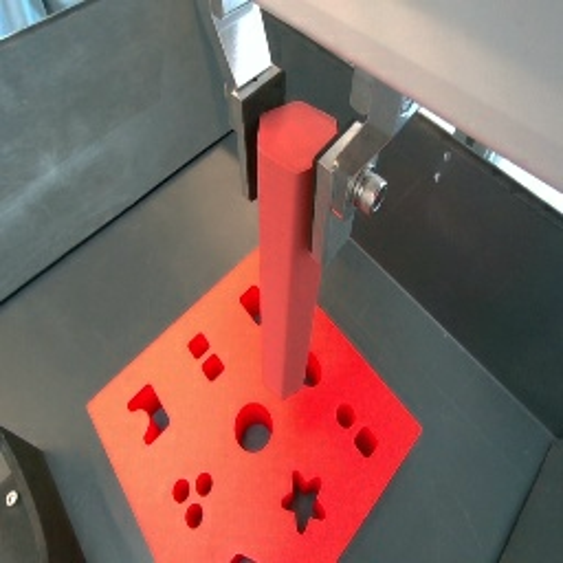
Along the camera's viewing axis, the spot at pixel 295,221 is 0.131 m out.
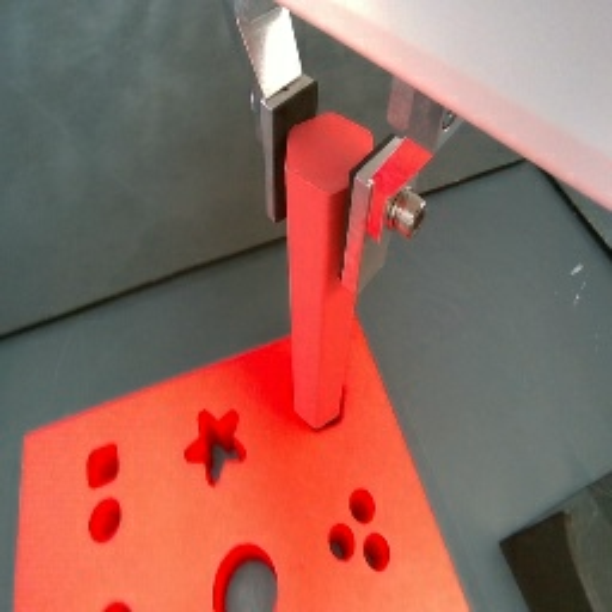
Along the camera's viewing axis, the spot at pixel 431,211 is 0.396 m out.
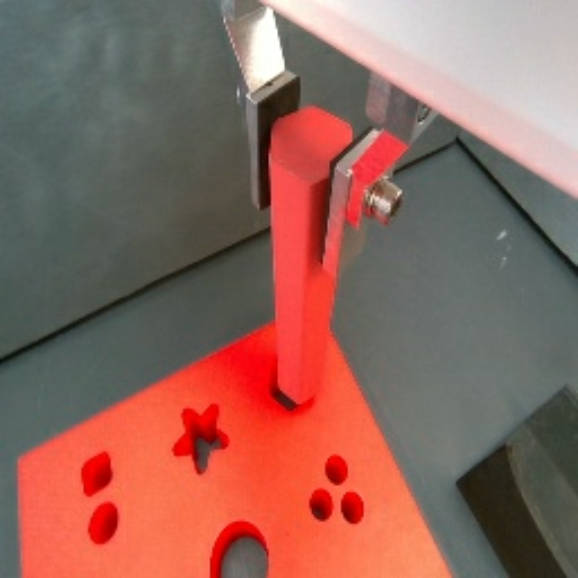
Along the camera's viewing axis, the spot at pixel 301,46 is 0.374 m out.
